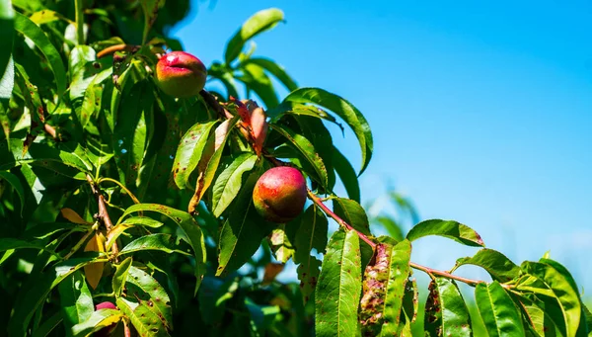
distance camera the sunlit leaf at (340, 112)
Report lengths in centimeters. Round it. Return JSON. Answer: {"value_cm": 99}
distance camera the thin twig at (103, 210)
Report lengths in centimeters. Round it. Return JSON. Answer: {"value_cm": 93}
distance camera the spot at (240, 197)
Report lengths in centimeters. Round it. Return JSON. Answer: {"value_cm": 89}
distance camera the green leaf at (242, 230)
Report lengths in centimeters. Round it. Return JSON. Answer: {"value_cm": 89}
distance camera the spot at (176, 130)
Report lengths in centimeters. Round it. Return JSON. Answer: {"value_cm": 103}
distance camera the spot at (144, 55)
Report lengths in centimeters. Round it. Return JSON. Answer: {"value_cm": 100}
